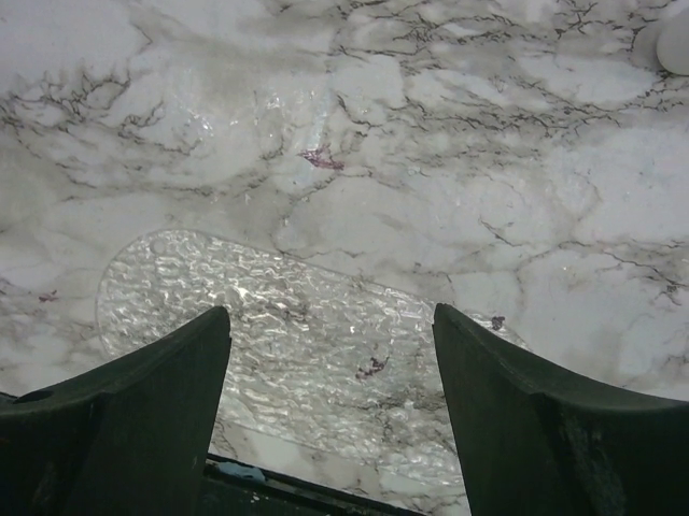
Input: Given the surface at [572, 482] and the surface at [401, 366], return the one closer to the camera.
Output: The surface at [572, 482].
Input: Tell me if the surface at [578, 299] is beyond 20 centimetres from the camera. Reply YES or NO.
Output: YES.
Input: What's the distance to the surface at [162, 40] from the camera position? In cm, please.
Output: 25.1 centimetres.
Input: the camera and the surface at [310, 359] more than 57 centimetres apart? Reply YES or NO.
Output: NO.
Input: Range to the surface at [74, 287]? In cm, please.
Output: 27.5 centimetres.
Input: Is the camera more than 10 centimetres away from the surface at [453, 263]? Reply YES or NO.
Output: YES.
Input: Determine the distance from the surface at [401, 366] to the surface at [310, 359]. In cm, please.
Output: 5.8 centimetres.
